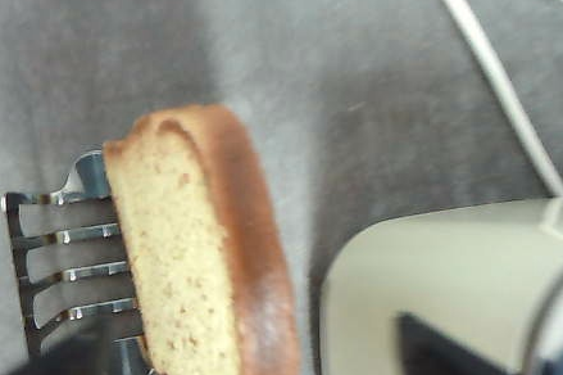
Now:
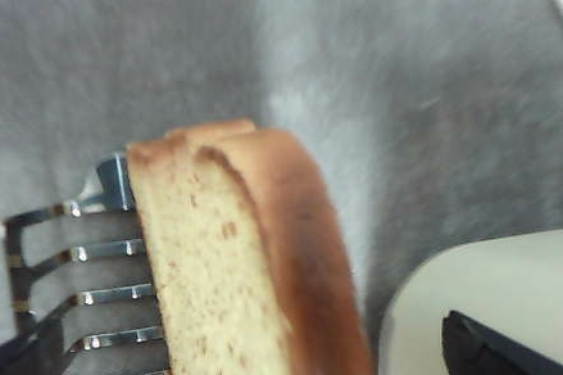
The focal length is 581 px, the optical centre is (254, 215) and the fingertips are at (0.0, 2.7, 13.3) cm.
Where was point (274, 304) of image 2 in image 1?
[215, 221]
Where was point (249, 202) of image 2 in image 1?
[195, 151]
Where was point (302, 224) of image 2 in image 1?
[233, 165]
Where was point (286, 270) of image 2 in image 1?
[223, 195]
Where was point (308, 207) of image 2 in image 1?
[237, 153]
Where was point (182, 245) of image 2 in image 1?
[150, 212]
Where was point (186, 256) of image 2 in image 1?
[154, 219]
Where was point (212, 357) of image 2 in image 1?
[176, 297]
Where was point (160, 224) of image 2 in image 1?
[133, 201]
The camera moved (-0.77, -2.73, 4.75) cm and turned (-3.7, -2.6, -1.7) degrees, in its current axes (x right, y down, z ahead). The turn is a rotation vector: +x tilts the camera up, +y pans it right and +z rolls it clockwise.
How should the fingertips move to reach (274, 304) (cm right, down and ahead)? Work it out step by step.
Match in image 1: (215, 221)
Lens distortion: small
Without the rotation = (215, 221) rotated by (3.7, 2.6, 1.7) degrees = (242, 183)
Parallax in y = 183 - 304 = -121 px
Pixels from centre = 183 - 215 = -32 px
Depth = (focal length * move down - pixels from centre * move ahead) / parallax = (581 * (-2.73) - (-32) * 4.75) / (-121) = (-1586.13 - (-152)) / (-121) = -1434.13 / (-121) = 11.9 cm
Right of the camera = (x - centre x) * depth / focal length = (274 - 254) * 11.9 / 581 = 0.4 cm
Down from the camera = (y - centre y) * depth / focal length = (304 - 215) * 11.9 / 581 = 1.8 cm
Offset = (right, down, depth) - fingertips = (0.4, 1.8, 11.9) - (0.0, 2.7, 13.3) = (0.4, -0.9, -1.4) cm
Between the fingers? maybe
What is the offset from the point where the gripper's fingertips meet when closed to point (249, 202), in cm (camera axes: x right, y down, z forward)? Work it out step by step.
Match in image 1: (195, 151)
Lens distortion: small
Without the rotation = (195, 151) rotated by (3.7, 2.6, 1.7) degrees = (224, 112)
Parallax in y = 112 - 202 = -90 px
Pixels from centre = 112 - 215 = -103 px
Depth = (focal length * move down - pixels from centre * move ahead) / parallax = (581 * (-2.73) - (-103) * 4.75) / (-90) = (-1586.13 - (-489.25)) / (-90) = -1096.88 / (-90) = 12.2 cm
Right of the camera = (x - centre x) * depth / focal length = (249 - 254) * 12.2 / 581 = -0.1 cm
Down from the camera = (y - centre y) * depth / focal length = (202 - 215) * 12.2 / 581 = -0.3 cm
Offset = (right, down, depth) - fingertips = (-0.1, -0.3, 12.2) - (0.0, 2.7, 13.3) = (-0.1, -3.0, -1.1) cm
Between the fingers? no
